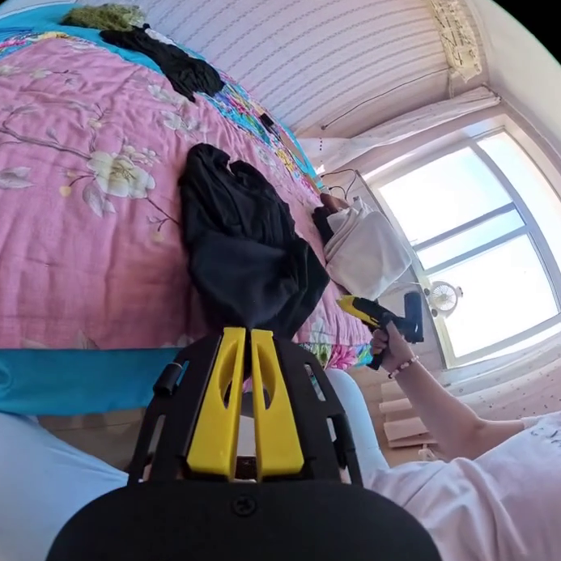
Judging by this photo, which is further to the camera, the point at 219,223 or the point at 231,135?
the point at 231,135

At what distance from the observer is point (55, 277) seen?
173mm

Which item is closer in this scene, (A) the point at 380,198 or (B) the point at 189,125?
(B) the point at 189,125

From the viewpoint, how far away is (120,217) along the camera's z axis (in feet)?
0.90

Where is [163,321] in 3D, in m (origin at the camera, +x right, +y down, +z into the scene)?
(-0.160, 0.052, 0.280)

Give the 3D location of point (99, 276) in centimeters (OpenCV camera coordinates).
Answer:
(-21.5, -1.5, 22.2)

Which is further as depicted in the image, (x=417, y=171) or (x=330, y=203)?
(x=417, y=171)

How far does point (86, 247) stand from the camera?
216mm

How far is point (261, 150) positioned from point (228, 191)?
0.67m

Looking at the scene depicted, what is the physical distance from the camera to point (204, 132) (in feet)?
2.11

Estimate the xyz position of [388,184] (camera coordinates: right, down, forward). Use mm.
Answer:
(1414, -1283, 2743)

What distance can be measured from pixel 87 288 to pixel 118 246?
0.07m

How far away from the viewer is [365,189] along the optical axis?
2644mm

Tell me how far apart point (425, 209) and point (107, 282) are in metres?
3.05

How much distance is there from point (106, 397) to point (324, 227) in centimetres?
109.5

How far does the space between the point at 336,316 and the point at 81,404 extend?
765 mm

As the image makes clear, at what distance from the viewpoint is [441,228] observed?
2266 mm

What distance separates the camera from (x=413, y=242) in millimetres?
2443

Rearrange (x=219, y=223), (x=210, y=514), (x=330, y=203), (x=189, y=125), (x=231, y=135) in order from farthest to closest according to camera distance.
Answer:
(x=330, y=203)
(x=231, y=135)
(x=189, y=125)
(x=219, y=223)
(x=210, y=514)

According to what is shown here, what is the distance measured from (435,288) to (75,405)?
101.51 inches

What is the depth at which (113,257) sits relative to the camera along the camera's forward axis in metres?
0.24

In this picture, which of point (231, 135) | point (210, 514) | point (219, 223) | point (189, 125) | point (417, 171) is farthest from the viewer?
point (417, 171)

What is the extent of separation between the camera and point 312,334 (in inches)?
24.07
